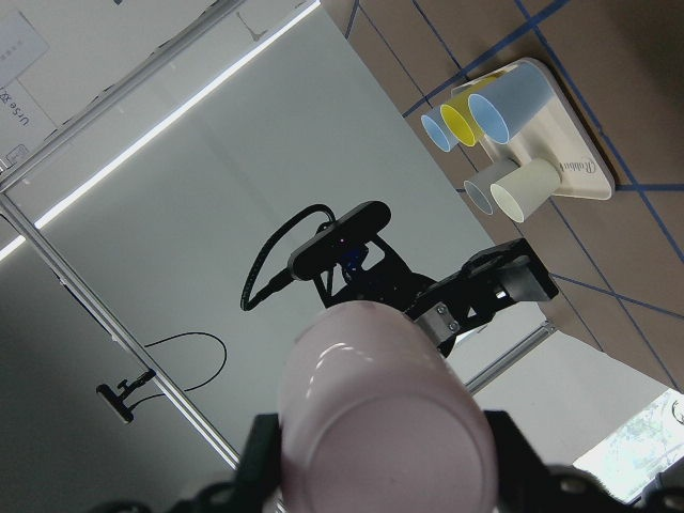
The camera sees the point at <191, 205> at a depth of 93.4 inches.
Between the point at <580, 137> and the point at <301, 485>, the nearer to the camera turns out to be the point at <301, 485>.
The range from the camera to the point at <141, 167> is 91.4 inches.
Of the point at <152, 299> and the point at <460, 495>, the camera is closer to the point at <460, 495>.
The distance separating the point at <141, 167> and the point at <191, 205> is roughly 11.2 inches.
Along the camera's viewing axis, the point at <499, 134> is 25.5 inches out.
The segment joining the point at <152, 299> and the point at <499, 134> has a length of 83.5 inches.
